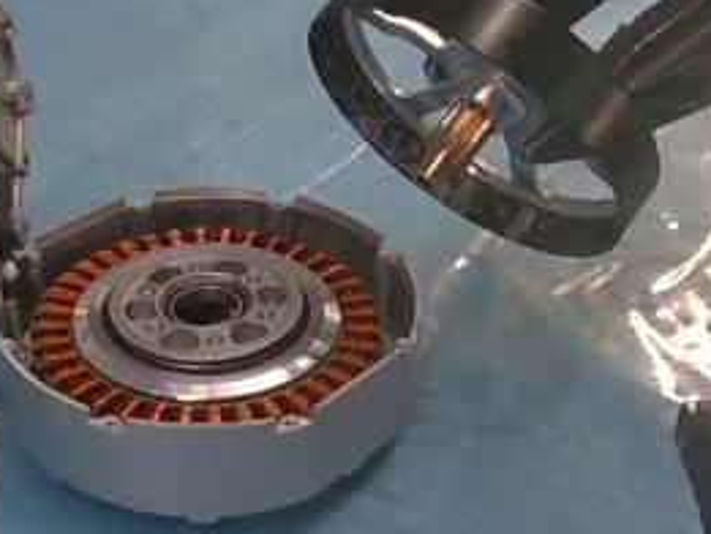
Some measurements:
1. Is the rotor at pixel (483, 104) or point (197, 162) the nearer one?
Of the rotor at pixel (483, 104) and point (197, 162), the lower depth value goes to the rotor at pixel (483, 104).
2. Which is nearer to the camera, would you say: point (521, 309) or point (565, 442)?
From the camera's viewpoint, the closer of point (521, 309) and point (565, 442) is point (565, 442).
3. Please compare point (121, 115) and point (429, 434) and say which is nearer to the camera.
From the camera's viewpoint, the closer of point (121, 115) and point (429, 434) is point (429, 434).
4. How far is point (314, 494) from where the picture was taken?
From the lens, point (314, 494) is about 21.3 centimeters away.
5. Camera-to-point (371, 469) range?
The camera sees point (371, 469) at a depth of 23.1 centimeters.
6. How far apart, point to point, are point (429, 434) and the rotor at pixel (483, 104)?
The real-world distance between point (429, 434) and the rotor at pixel (483, 104) is approximately 7.4 centimeters.
